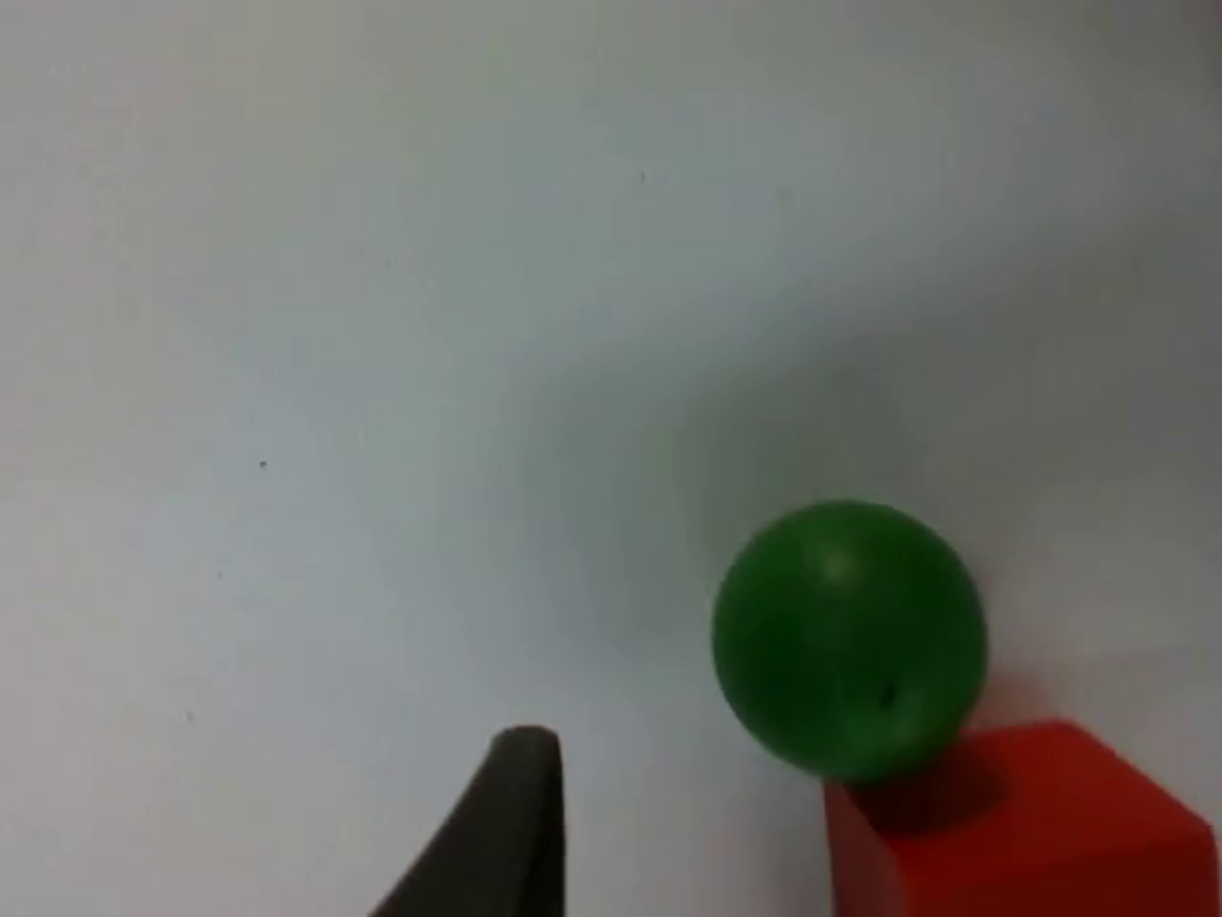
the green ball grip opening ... 4.4 centimetres
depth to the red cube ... 18.3 centimetres
